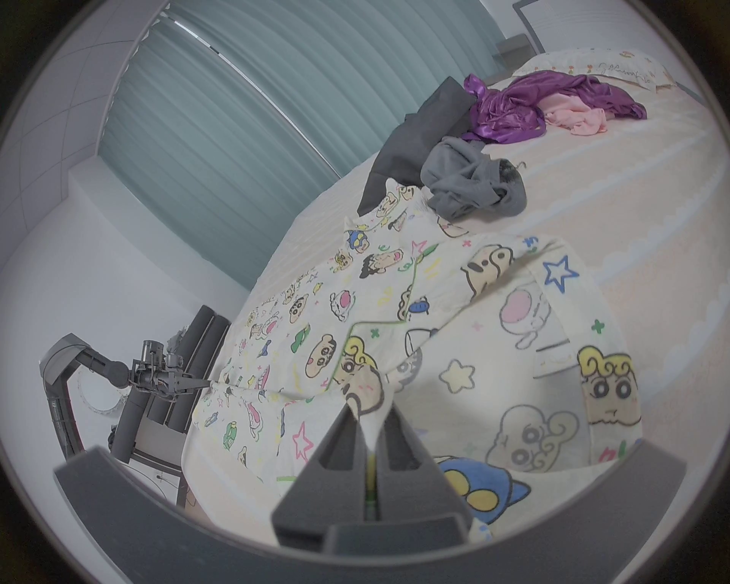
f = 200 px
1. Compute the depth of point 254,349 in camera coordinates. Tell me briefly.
The z-distance from the camera to point 254,349 is 13.9 in.
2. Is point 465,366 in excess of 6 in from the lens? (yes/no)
No
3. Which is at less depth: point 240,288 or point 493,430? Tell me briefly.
Depth-wise, of point 240,288 and point 493,430, the nearer is point 493,430.
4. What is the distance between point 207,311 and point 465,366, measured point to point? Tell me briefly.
Point 207,311 and point 465,366 are 89.5 in apart.
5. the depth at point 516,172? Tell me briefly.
The depth of point 516,172 is 5.8 in.
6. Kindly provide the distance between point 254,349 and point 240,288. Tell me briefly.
Point 240,288 lies at a distance from point 254,349 of about 88.0 in.
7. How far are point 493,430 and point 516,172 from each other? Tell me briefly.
Between point 493,430 and point 516,172, the distance is 8.7 in.
